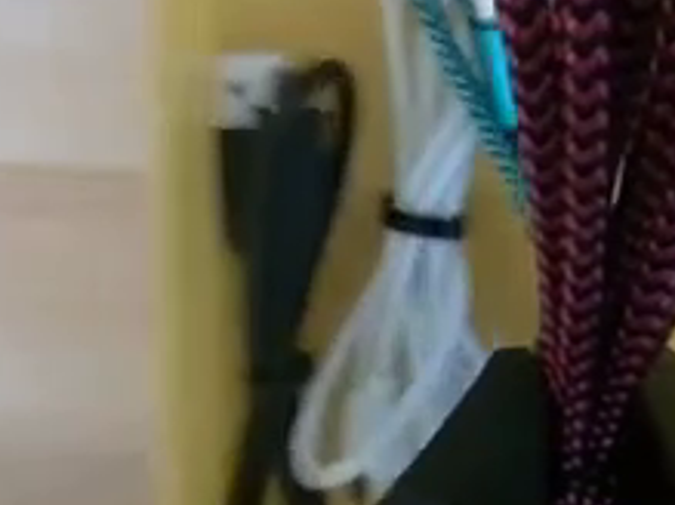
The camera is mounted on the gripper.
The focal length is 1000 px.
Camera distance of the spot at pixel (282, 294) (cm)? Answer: 18.6
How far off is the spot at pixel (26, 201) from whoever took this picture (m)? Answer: 0.181
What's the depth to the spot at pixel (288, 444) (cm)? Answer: 19.1
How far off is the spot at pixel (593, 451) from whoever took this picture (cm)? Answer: 8.8
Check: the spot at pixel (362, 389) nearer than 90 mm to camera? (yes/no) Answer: No.
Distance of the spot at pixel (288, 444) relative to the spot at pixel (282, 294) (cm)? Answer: 2.9
